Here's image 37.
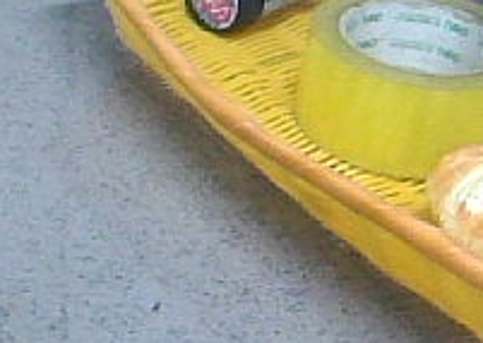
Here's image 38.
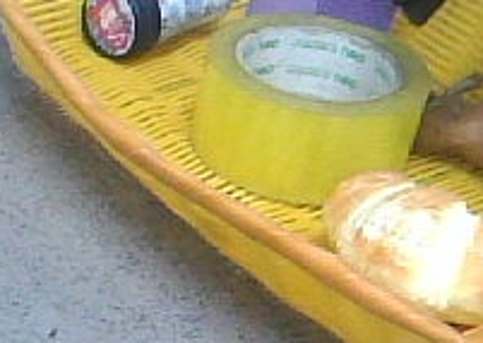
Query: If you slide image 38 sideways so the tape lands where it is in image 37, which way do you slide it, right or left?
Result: Right
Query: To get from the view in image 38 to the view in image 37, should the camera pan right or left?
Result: Left
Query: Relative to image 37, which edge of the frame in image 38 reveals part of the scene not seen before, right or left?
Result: Right
